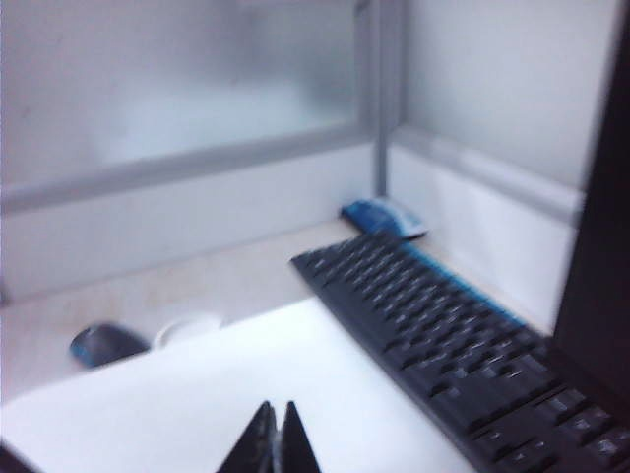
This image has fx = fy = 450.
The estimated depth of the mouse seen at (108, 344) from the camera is forty-nine centimetres.
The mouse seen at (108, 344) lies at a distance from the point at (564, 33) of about fifty-six centimetres.
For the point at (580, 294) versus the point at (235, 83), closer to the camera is the point at (580, 294).
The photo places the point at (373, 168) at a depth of seventy-six centimetres.
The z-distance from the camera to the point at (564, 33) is forty-three centimetres.
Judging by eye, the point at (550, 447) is thirty centimetres from the camera.
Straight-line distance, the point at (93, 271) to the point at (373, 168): forty-six centimetres.
